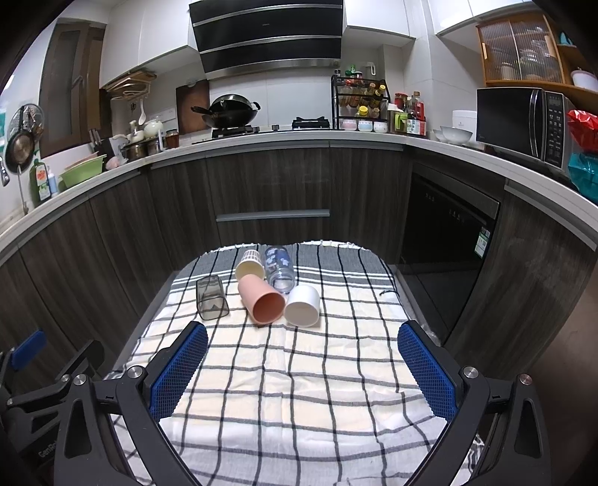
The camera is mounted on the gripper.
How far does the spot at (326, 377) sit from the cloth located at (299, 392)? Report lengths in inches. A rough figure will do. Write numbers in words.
two inches

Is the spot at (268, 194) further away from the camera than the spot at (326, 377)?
yep

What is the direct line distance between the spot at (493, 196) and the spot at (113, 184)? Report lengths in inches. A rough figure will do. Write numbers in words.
fifty-four inches

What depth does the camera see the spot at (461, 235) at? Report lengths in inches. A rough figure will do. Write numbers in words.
twenty-four inches

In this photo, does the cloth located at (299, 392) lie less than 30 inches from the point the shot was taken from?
yep

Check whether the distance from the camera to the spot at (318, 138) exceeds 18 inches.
yep

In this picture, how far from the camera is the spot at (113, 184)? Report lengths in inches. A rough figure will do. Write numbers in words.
twenty-nine inches

